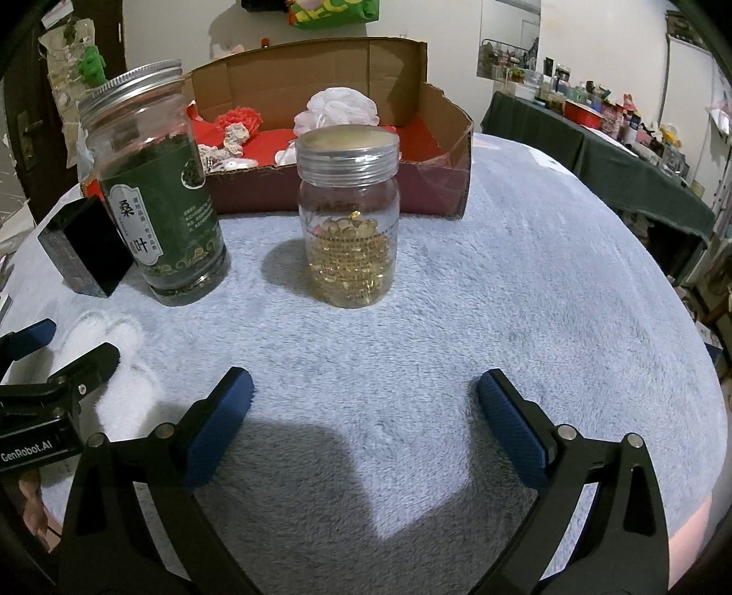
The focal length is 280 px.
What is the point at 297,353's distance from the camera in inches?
4.69

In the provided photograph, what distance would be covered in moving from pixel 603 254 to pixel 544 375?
0.150 meters

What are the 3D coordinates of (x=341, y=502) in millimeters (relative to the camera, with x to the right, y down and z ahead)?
(-7, 72, 77)

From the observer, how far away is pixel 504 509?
70mm

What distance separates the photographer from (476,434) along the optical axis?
9.2cm

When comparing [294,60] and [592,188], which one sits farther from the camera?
[592,188]

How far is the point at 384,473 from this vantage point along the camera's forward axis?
0.277 feet

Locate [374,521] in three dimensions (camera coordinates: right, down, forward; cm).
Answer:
(0.4, 7.7, 7.2)

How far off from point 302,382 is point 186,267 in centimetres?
8.5

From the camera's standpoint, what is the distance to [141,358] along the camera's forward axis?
11.2 cm

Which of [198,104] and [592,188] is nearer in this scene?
[198,104]

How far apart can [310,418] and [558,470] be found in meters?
0.086

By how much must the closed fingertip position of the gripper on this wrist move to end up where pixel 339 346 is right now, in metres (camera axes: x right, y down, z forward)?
(-0.011, -0.013, -0.007)

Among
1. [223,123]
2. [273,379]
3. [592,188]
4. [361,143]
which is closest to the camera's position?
[361,143]

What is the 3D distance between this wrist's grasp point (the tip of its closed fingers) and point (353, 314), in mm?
27

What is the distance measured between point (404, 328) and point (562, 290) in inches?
4.18

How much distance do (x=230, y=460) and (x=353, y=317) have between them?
0.276 ft

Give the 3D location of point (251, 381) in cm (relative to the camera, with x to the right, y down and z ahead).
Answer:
(-4.5, 3.6, 10.4)

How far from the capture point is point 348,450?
9.1 centimetres

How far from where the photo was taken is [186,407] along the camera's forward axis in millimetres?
98

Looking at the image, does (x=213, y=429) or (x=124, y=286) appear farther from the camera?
(x=124, y=286)

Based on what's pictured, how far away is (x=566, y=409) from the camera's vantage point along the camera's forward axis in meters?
0.094

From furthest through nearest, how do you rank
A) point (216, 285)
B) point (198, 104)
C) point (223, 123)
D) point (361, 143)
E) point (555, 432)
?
1. point (198, 104)
2. point (223, 123)
3. point (216, 285)
4. point (361, 143)
5. point (555, 432)

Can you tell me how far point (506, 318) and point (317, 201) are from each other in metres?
0.105

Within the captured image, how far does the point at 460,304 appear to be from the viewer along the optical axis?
5.39 inches

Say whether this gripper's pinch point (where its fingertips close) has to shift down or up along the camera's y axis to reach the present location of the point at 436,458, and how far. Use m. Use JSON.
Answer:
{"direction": "down", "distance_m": 0.024}

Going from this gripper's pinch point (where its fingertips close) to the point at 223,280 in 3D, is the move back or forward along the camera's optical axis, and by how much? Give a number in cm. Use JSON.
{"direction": "forward", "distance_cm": 2.1}
